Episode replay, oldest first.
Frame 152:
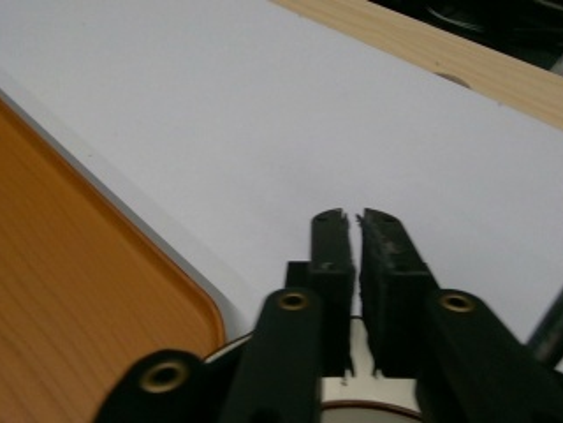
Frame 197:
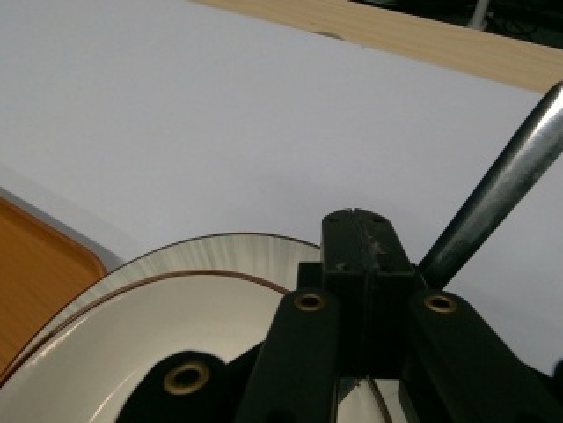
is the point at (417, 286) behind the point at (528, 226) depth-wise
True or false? false
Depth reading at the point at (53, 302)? 20.2 centimeters
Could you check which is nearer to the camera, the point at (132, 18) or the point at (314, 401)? the point at (314, 401)
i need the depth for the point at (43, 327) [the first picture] 19.9 centimeters
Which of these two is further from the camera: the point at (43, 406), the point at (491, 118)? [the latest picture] the point at (491, 118)
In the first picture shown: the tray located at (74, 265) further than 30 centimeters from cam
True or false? false
